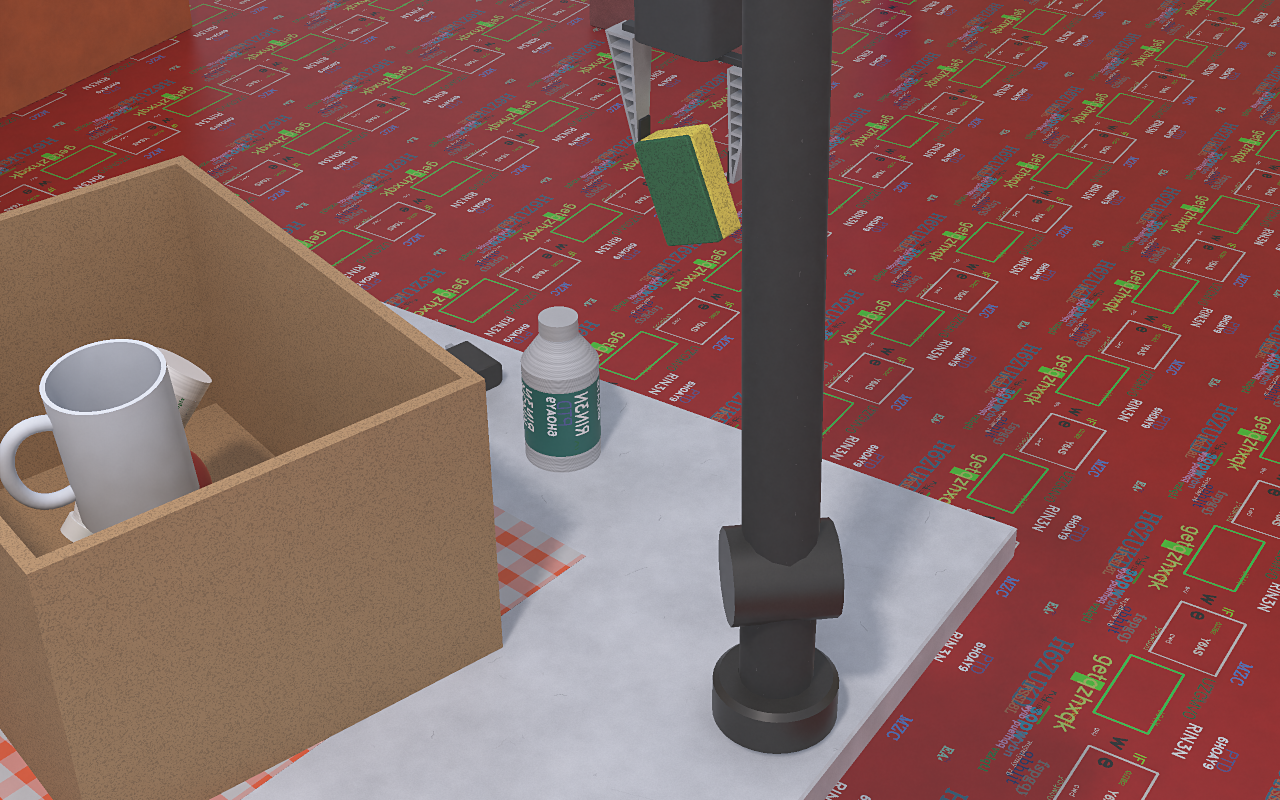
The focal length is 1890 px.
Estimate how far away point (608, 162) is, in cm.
325.8
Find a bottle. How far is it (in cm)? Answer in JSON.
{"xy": [561, 395], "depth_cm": 142.0}
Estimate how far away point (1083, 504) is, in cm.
243.9
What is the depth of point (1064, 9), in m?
3.799
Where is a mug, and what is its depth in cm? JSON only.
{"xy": [108, 444], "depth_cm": 110.2}
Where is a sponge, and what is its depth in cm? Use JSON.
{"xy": [687, 185], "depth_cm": 143.4}
